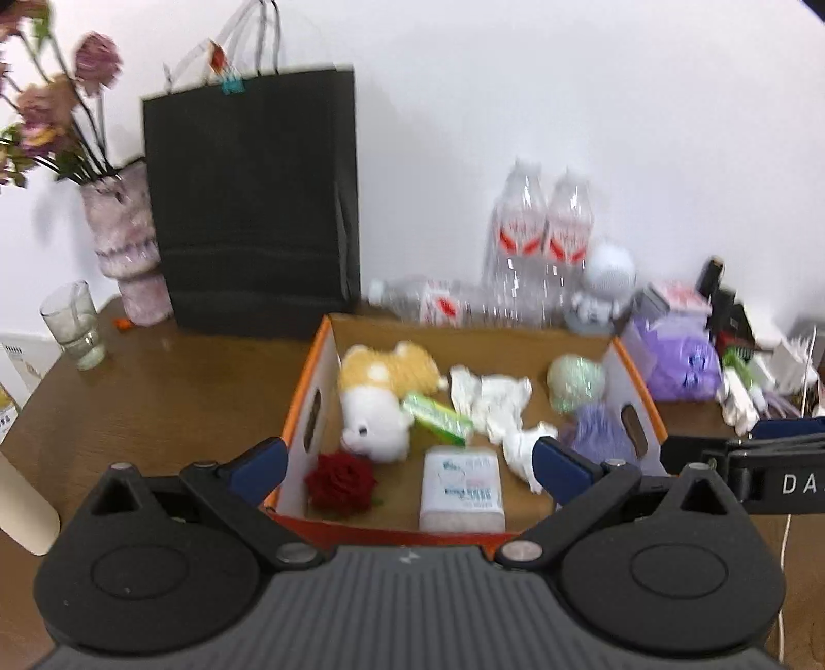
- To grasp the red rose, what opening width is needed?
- 57mm
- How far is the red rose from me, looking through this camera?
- 295mm
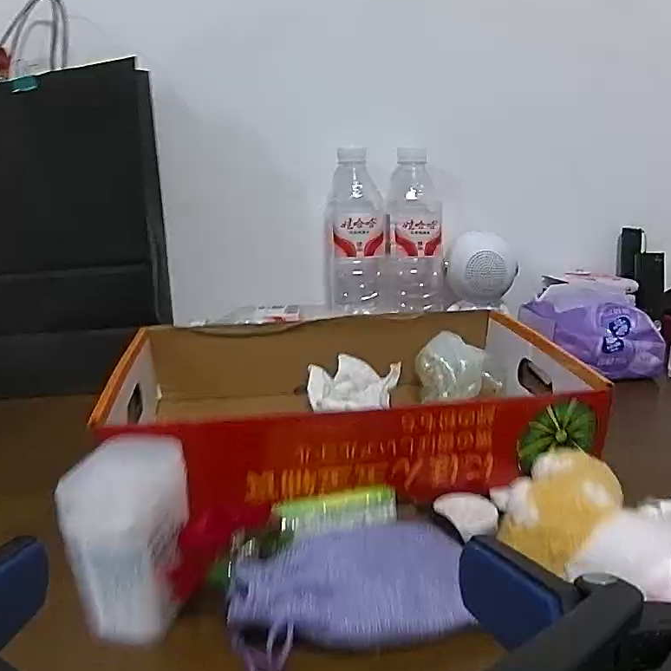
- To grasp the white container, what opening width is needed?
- 50mm
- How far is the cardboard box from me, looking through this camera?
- 371mm
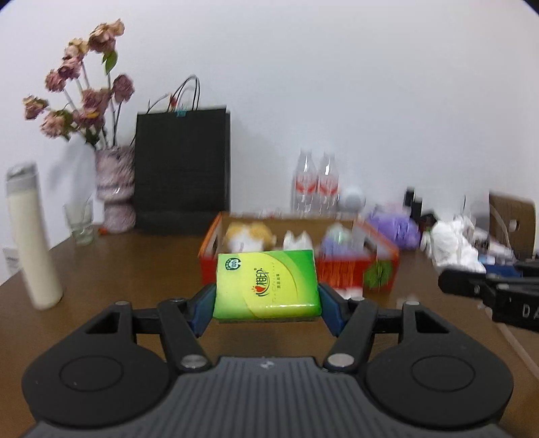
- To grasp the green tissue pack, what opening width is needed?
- 59mm
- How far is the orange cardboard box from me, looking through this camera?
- 377mm
